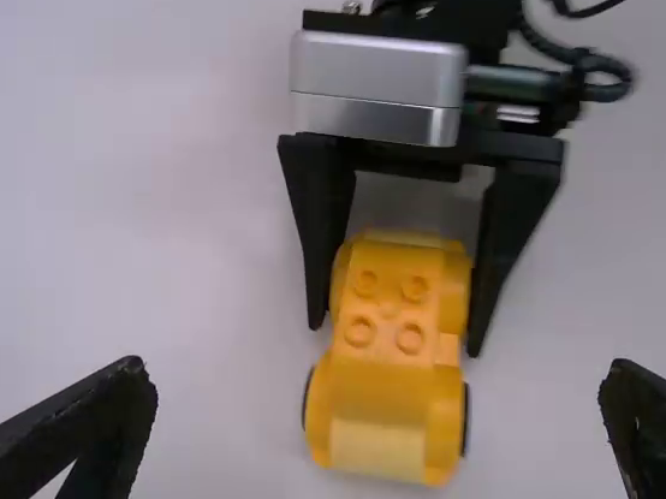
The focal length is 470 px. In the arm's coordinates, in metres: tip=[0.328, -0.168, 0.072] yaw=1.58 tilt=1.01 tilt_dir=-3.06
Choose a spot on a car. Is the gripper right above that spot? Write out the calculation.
Car: pixel (398, 337)
Spot straight below the gripper: (399, 430)
Gap right in the image: about 0.001 m
Gap up in the image: about 0.028 m
Image right, in the arm's axes = (cos(yaw), sin(yaw)) = (cos(1.58), sin(1.58)) = (-0.009, 1.000)
Image up, in the arm's axes = (-sin(yaw), cos(yaw)) = (-1.000, -0.009)
Move = gap right * image right + gap up * image up = 0.001 * (-0.009, 1.000) + 0.028 * (-1.000, -0.009) = (-0.028, 0.001) m
New position = tip + move = (0.328, -0.168) + (-0.028, 0.001) = (0.300, -0.167) m
Length of the move = sqrt((-0.028)^2 + 0.001^2) = 0.028 m
Lined up (within 0.02 m)? 0.028 >= 0.02, so no
